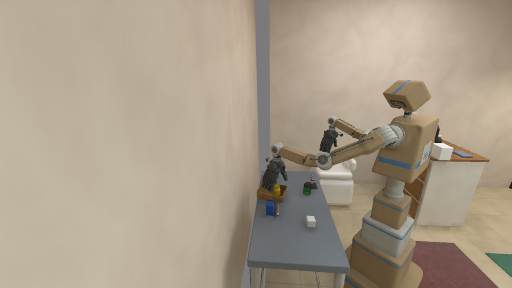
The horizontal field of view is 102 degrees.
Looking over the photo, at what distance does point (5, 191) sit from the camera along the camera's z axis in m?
0.234

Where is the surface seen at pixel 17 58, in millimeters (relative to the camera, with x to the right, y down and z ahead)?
(-277, -99, 244)

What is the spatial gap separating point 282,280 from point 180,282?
1.422m

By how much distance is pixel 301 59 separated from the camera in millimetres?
2732

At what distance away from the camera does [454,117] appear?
277.7cm

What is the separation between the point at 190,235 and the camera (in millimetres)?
733

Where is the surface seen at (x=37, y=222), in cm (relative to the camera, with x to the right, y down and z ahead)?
(-27.6, 9.9, 26.6)

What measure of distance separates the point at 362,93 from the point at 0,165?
10.340ft

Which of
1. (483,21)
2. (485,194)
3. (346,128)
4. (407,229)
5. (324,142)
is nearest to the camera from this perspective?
(407,229)

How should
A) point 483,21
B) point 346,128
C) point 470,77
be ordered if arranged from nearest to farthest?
point 346,128 < point 483,21 < point 470,77

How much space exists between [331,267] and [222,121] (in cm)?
91.0

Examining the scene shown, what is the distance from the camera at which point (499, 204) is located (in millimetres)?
2667

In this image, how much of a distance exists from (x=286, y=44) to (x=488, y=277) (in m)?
2.992

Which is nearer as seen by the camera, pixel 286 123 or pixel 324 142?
pixel 324 142

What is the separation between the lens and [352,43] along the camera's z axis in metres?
2.612

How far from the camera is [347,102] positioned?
2852 millimetres

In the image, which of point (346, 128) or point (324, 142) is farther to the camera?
point (324, 142)

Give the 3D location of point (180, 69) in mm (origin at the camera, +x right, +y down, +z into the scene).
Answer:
(-233, -230, 649)

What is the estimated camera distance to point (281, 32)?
2.652m

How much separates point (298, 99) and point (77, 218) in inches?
111.04

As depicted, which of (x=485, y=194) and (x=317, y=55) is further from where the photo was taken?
(x=485, y=194)

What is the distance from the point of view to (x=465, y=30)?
245.0 cm

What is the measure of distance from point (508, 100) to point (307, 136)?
8.206 feet
